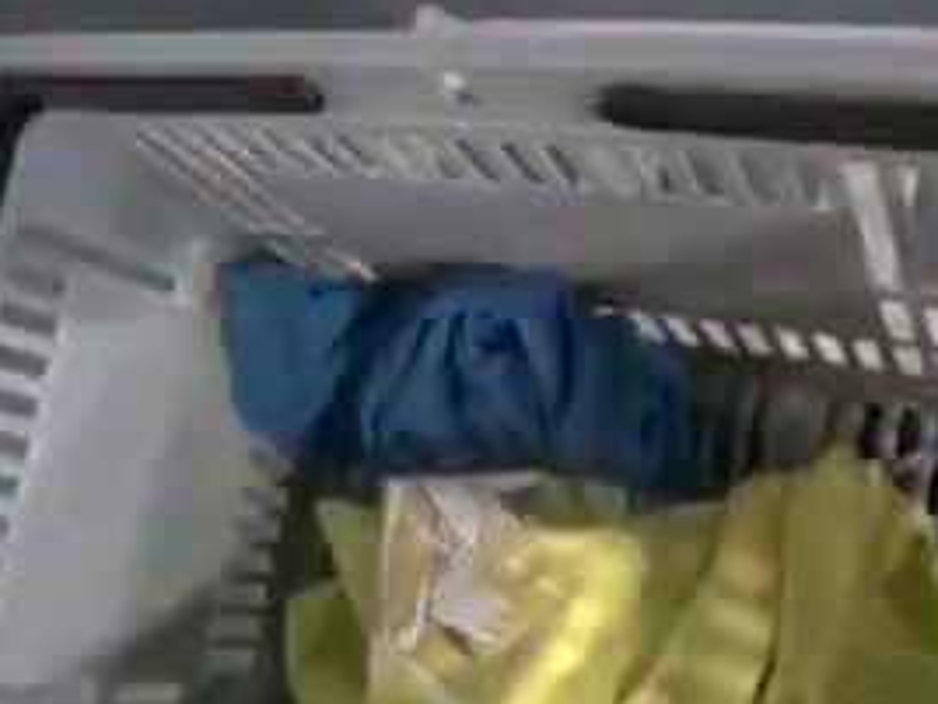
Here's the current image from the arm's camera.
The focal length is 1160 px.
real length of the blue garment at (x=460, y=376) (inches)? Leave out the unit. 8.3
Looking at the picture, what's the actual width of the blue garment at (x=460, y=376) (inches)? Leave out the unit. 3.4
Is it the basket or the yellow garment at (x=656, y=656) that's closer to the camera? basket
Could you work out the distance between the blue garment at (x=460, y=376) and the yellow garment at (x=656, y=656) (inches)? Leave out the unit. 5.4
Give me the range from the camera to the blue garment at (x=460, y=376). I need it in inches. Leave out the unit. 18.7
